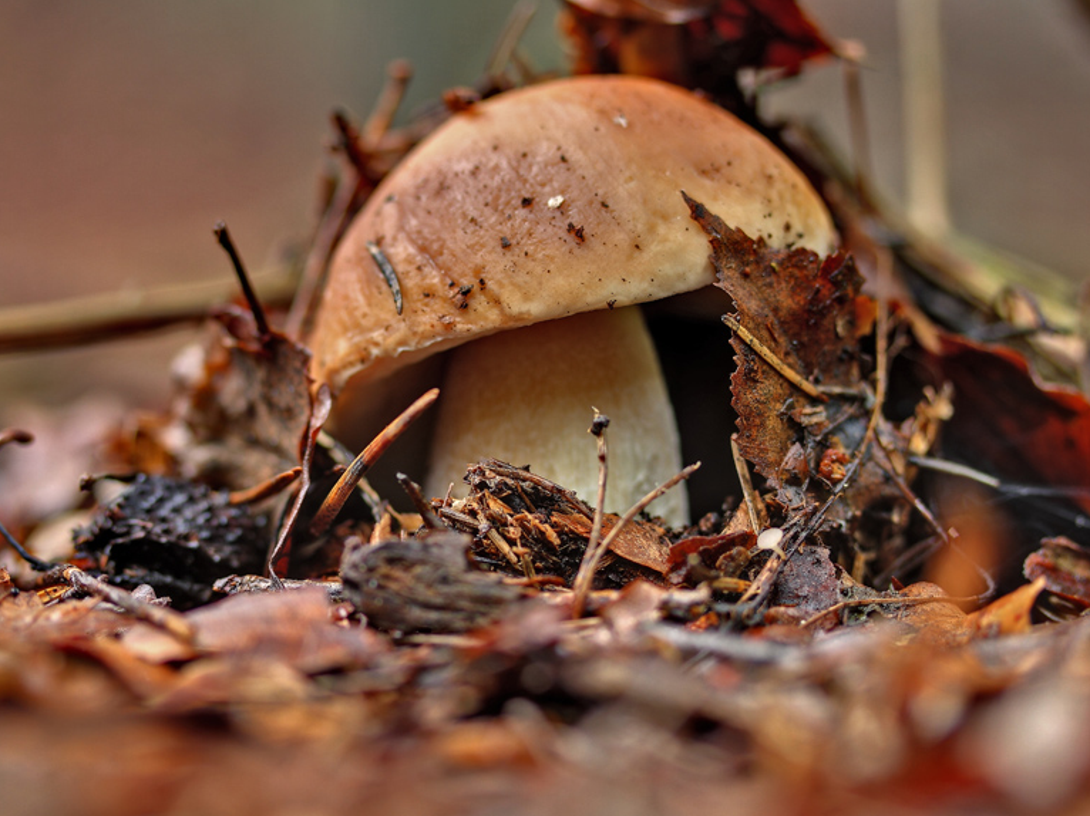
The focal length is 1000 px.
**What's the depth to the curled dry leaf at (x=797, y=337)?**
159 mm

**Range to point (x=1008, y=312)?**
206 mm

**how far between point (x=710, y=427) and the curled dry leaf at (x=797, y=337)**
32 mm

